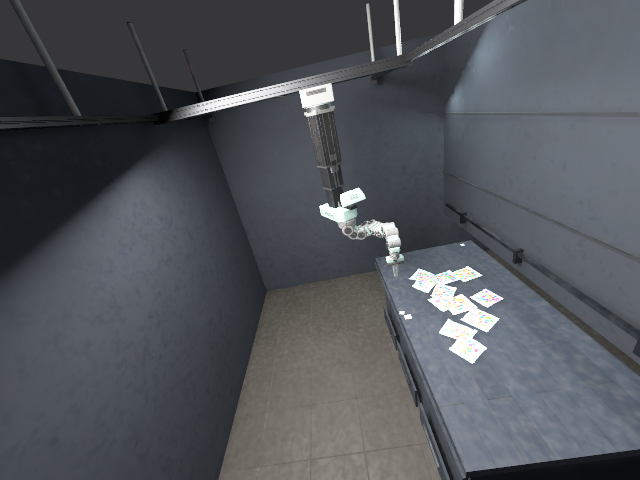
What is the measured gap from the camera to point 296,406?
2334 mm

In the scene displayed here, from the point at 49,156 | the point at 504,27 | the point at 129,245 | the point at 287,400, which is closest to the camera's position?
the point at 49,156

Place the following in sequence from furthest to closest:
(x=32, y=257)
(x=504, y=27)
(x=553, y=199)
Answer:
(x=504, y=27) → (x=553, y=199) → (x=32, y=257)

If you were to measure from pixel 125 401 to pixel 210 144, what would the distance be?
100.01 inches

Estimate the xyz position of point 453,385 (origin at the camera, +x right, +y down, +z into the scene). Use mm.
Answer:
(720, 785, 1430)

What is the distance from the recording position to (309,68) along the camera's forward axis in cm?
280.2

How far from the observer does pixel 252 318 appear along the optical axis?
3.24 m

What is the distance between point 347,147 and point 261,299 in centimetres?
231.4

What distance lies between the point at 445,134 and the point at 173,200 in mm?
2855

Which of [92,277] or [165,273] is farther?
[165,273]

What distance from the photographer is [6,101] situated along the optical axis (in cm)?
107.4

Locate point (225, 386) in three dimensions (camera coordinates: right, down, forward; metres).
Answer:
(-0.825, 1.279, 2.314)

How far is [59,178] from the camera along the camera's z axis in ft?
4.02

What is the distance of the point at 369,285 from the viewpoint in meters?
3.64

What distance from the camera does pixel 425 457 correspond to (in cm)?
182.7

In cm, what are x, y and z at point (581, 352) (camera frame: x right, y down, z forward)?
(142.8, 61.4, 144.7)

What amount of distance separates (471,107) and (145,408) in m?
3.29

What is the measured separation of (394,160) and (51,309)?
3198 mm

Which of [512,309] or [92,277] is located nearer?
[92,277]

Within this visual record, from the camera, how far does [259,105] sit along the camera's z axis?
294.1 cm

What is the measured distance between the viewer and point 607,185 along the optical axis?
4.481ft

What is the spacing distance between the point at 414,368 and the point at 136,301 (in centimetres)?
197.0

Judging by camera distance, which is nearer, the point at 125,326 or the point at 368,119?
the point at 125,326
